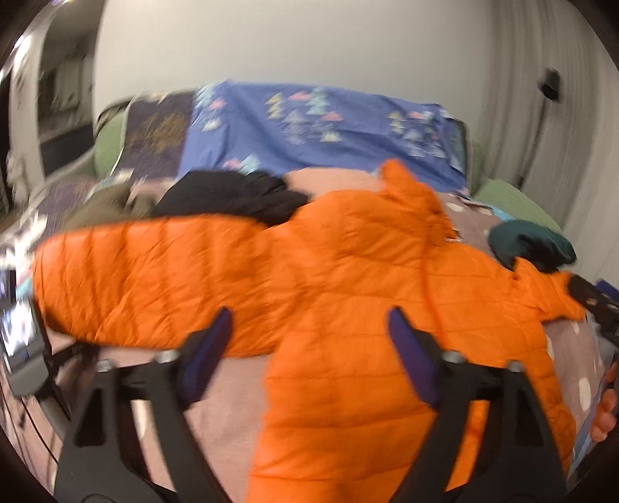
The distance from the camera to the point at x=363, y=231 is 31.7 centimetres.
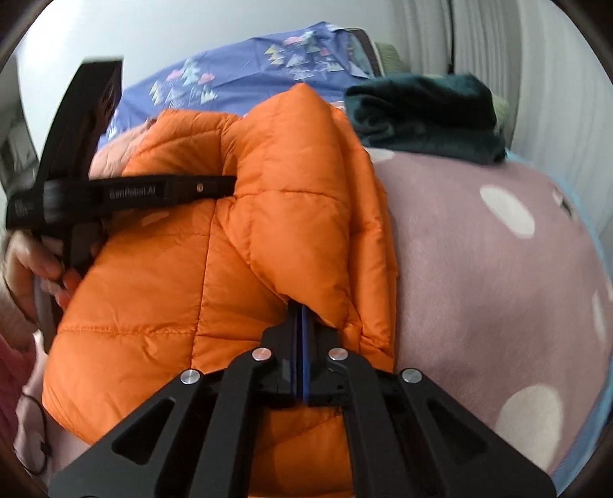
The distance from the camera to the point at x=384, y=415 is 4.8 centimetres.
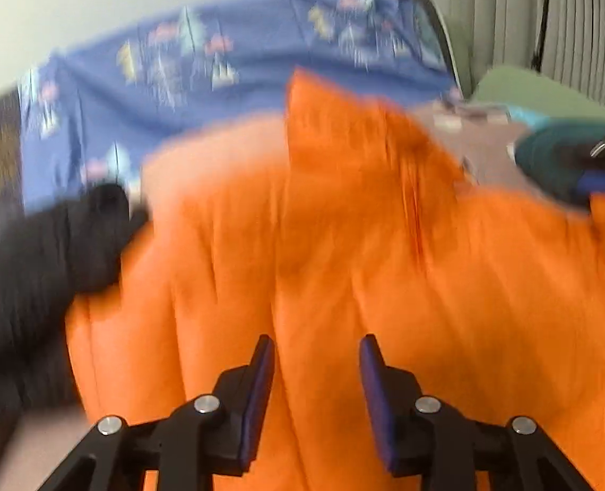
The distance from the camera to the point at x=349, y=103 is 25.4 centimetres.
